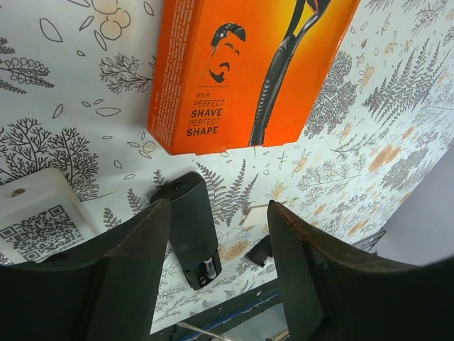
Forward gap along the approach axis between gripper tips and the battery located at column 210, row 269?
Approx. 17 millimetres.
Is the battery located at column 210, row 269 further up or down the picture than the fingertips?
Down.
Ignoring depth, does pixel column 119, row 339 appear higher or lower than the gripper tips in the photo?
Lower.
